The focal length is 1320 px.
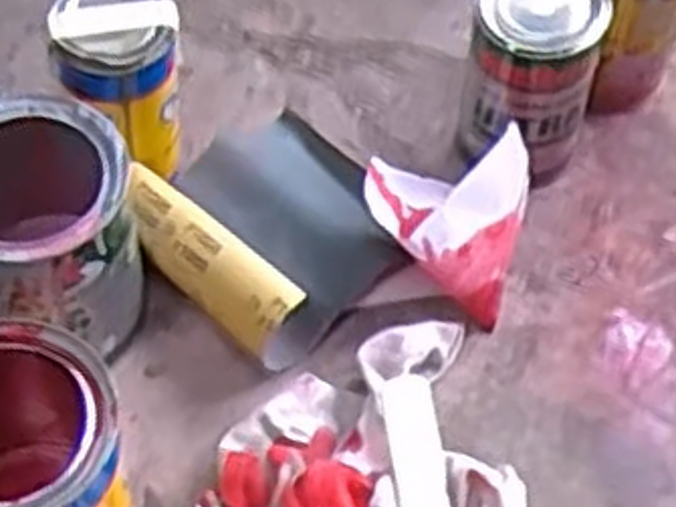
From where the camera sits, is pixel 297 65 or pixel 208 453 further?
pixel 297 65

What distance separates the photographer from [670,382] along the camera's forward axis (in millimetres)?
748

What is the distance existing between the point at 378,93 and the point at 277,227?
0.137 m

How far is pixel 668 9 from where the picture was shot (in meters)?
0.781

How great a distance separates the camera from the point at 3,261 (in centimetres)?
62.9

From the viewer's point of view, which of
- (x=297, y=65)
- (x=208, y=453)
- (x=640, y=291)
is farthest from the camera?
(x=297, y=65)

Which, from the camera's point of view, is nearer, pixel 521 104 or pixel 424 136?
pixel 521 104

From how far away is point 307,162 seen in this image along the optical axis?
0.816 m

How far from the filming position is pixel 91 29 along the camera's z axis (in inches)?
28.00

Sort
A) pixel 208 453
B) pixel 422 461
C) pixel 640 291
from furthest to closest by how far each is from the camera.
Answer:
pixel 640 291 → pixel 208 453 → pixel 422 461

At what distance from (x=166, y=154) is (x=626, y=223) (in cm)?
28.2

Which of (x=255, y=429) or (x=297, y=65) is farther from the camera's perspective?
(x=297, y=65)

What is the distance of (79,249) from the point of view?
0.641m

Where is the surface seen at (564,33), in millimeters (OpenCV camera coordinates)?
(122, -119, 730)

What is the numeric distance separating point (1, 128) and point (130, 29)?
3.51 inches

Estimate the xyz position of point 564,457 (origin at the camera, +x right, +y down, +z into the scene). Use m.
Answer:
(0.122, 0.110, 0.719)

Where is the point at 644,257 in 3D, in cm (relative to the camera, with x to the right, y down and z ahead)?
(18.3, 0.3, 80.3)

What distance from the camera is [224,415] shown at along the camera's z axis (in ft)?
2.341

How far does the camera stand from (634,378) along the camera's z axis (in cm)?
75.0

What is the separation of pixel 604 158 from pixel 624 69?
2.28 inches

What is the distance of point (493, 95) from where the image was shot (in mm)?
768

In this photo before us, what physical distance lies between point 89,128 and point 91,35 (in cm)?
5.9

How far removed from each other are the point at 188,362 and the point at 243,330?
60mm
